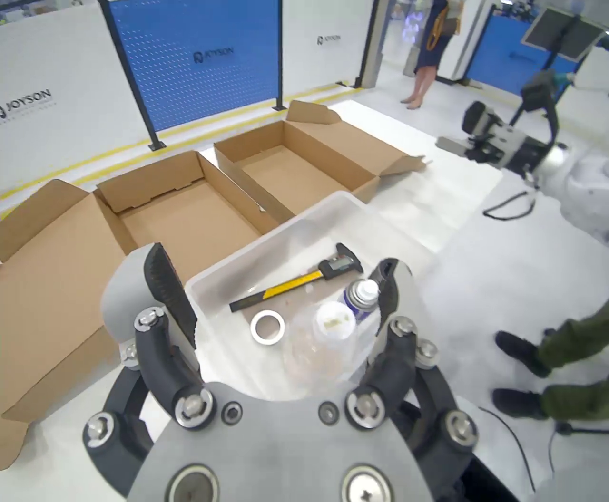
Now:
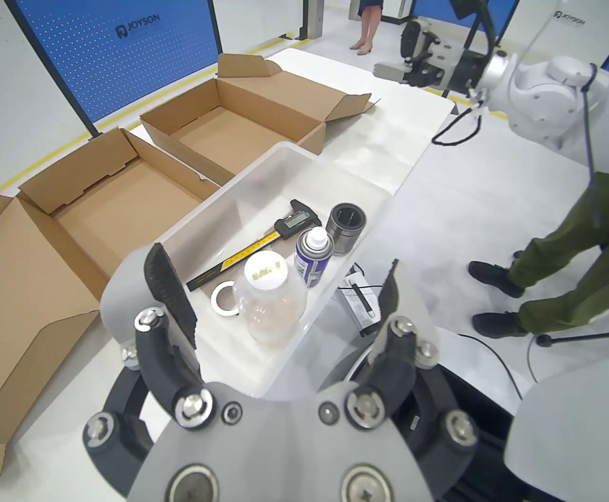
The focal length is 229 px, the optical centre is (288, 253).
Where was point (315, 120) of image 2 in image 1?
[370, 173]
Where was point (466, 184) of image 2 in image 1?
[502, 249]
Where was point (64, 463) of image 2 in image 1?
[80, 455]
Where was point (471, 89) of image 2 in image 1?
[528, 173]
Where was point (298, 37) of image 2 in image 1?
[352, 85]
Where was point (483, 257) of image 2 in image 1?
[512, 330]
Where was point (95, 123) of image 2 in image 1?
[158, 132]
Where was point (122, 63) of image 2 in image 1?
[193, 86]
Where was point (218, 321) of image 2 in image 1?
[253, 347]
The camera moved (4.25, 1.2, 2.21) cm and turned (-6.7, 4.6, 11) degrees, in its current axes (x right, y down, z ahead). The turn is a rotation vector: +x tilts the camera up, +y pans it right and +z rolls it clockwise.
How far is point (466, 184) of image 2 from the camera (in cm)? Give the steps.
In image 1: (502, 249)
Lens distortion: too large to triangulate
Depth ≈ 150.6 cm
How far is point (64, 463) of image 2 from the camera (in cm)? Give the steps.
In image 1: (80, 455)
Lens distortion: too large to triangulate
Depth ≈ 22.5 cm
